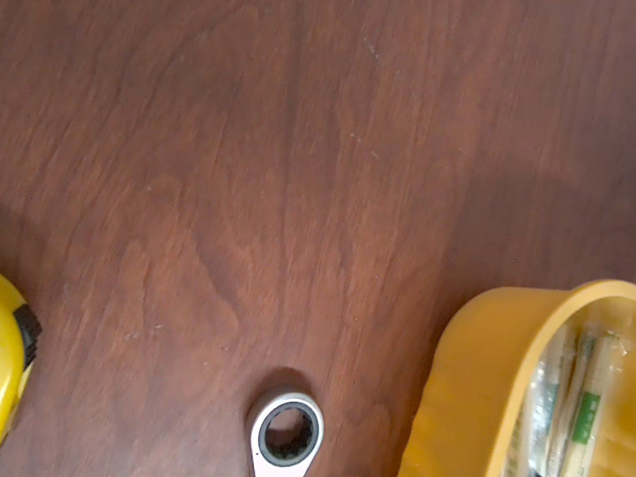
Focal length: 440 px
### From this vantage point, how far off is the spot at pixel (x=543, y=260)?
9 in

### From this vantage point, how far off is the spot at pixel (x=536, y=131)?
9 in

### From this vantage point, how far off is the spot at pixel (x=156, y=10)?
6 in

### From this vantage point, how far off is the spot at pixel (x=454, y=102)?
8 in

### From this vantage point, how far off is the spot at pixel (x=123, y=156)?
6 in

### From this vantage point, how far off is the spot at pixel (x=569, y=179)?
9 in

